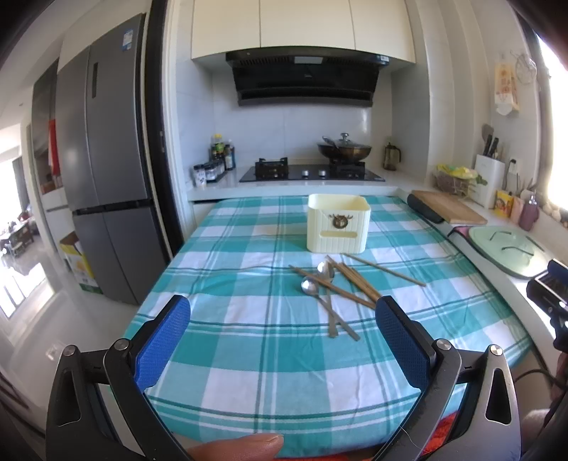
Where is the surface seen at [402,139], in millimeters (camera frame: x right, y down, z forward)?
(796, -637, 1200)

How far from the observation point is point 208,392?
0.25 m

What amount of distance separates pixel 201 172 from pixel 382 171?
110.6cm

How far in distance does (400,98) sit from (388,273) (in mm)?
1281

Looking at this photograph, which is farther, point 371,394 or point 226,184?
point 226,184

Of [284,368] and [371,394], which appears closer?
[371,394]

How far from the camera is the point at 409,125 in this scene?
107.7 centimetres

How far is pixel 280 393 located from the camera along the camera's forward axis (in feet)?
0.82

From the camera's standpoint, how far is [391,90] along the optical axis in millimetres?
1180

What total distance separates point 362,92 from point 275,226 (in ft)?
3.61

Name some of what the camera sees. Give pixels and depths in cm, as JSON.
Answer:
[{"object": "cream utensil holder", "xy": [338, 227], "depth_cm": 53.4}, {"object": "teal checked tablecloth", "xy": [249, 372], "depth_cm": 28.4}]

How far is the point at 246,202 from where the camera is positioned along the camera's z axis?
948 millimetres

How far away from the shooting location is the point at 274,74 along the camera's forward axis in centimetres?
104.3

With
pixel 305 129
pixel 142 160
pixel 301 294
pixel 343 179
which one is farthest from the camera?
pixel 305 129

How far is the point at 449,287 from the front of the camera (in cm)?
40.4

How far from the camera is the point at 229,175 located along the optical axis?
1252 millimetres

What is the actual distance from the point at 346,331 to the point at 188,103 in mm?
1176

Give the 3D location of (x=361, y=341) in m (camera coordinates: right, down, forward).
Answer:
(0.134, 0.181, 0.325)
